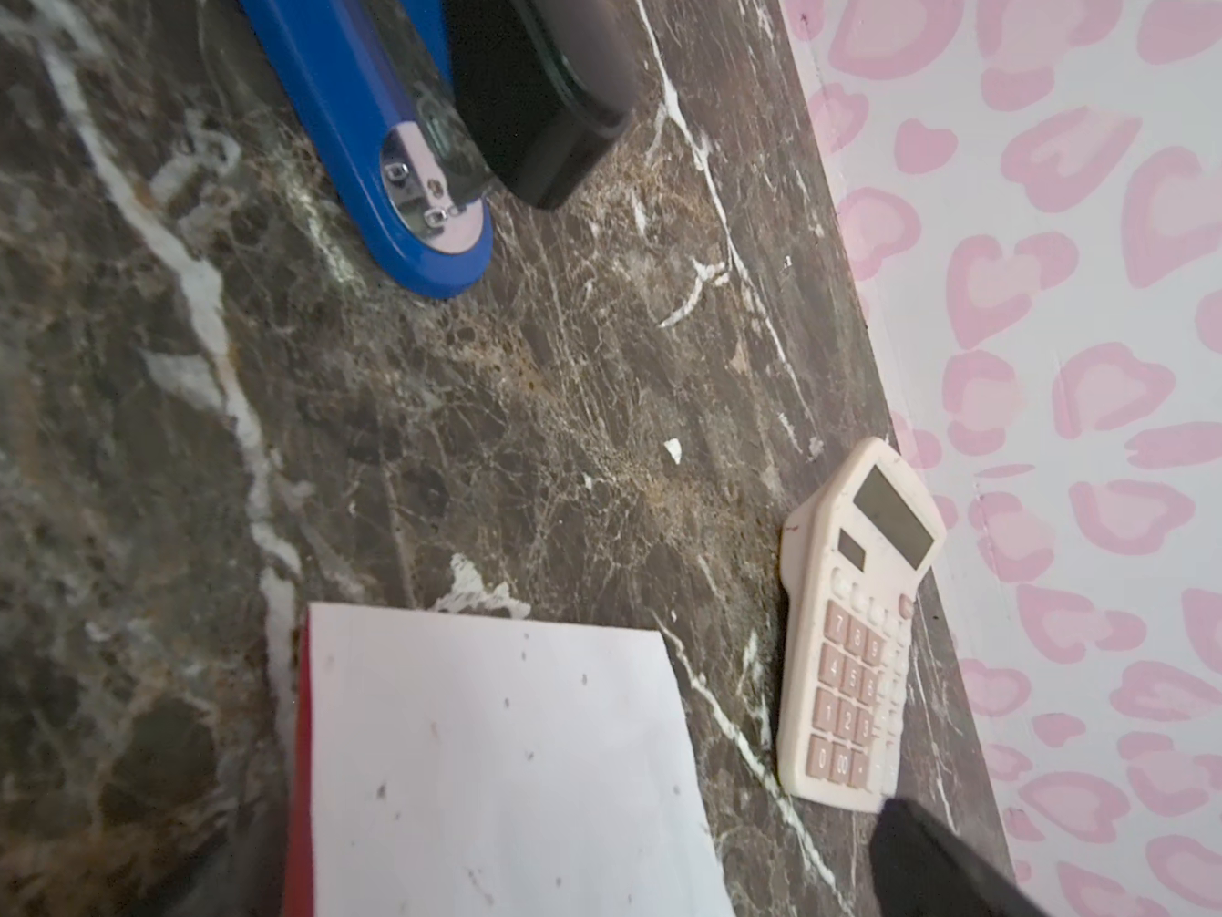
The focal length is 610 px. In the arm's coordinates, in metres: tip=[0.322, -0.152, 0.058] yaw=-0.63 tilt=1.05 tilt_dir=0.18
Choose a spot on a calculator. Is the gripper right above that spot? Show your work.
Calculator: pixel (863, 534)
Spot straight below the gripper: (431, 799)
Gap right in the picture ≈ 0.222 m
Gap up in the picture ≈ 0.067 m
Picture right, in the arm's axes = (cos(yaw), sin(yaw)) = (cos(-0.63), sin(-0.63)) = (0.808, -0.589)
Picture up, in the arm's axes = (-sin(yaw), cos(yaw)) = (0.589, 0.808)
Move = gap right × picture right + gap up × picture up = 0.222 × (0.808, -0.589) + 0.067 × (0.589, 0.808) = (0.219, -0.077) m
Goal = tip + move = (0.322, -0.152) + (0.219, -0.077) = (0.541, -0.229) m
Distance to move = √(0.219² + (-0.077)²) = 0.232 m
Lined up (within 0.02 m)? 0.232 ≥ 0.02, so no
